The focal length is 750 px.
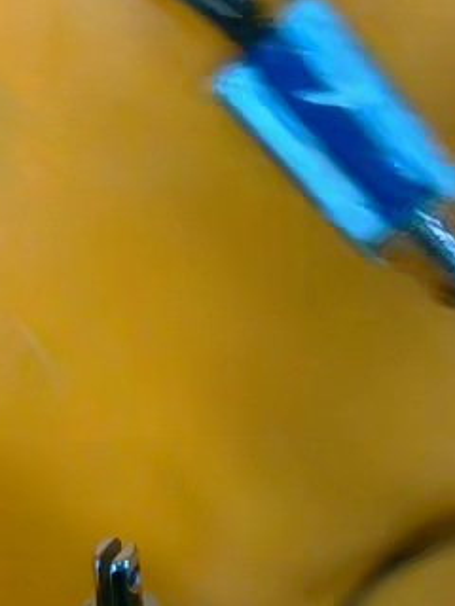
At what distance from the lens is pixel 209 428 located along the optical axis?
0.399 ft

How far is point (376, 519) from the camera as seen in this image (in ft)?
0.419

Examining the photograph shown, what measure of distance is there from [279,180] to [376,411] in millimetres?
40

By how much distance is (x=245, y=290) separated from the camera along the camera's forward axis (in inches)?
4.43

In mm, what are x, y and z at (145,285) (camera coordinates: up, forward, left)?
(3, 112, 13)

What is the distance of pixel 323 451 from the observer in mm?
123

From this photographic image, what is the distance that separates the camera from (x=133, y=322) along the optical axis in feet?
0.376

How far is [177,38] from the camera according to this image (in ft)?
0.325

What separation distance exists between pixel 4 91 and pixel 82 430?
0.182 feet

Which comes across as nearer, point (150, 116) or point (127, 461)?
point (150, 116)

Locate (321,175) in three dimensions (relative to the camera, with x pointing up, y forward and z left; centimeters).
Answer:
(1.5, 9.2, -1.1)

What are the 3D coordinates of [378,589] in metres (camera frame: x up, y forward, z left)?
(-0.050, 0.134, -0.026)

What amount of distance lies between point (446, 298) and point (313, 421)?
0.028 m

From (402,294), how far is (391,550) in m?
0.047

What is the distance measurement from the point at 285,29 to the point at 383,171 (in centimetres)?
2.0

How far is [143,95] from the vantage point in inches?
4.00

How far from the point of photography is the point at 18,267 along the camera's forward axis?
111 millimetres

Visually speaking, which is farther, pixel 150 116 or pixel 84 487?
pixel 84 487

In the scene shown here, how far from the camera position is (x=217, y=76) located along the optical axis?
0.101m

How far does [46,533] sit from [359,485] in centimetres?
5.5
